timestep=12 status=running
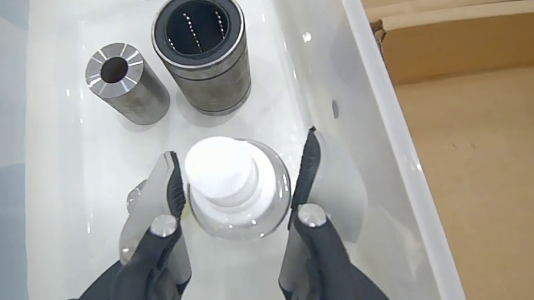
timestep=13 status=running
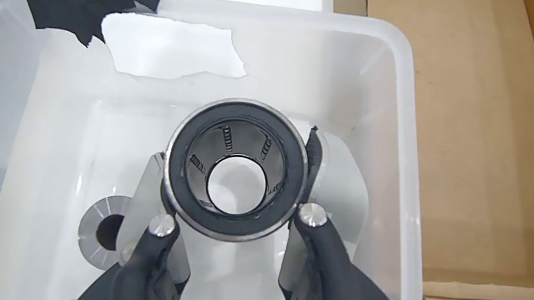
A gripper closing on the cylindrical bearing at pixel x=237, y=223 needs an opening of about 0.051 m.
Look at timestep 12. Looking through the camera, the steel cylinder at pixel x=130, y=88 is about 0.169 m away.
